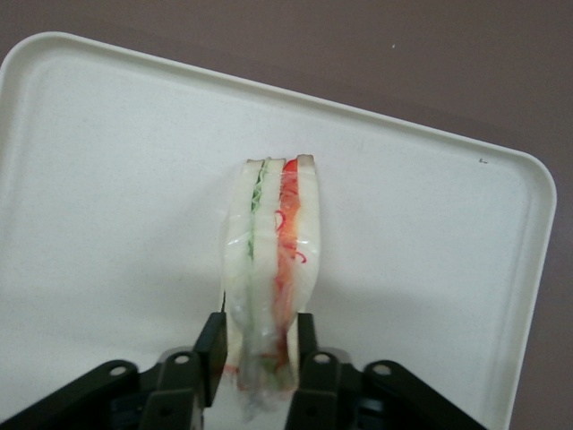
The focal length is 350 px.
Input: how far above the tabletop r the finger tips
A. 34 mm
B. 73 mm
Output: B.
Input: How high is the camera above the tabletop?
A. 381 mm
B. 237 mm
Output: B.
